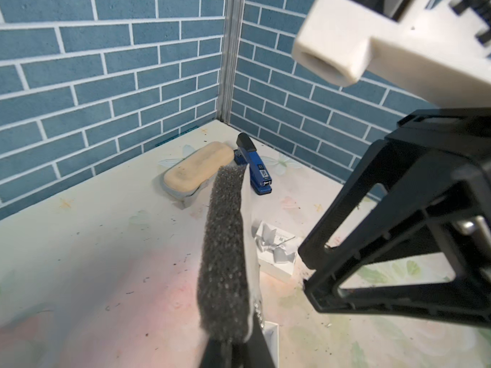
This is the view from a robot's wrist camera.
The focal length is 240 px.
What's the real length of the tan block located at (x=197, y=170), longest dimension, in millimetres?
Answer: 173 mm
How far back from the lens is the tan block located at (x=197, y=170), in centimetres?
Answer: 47.4 cm
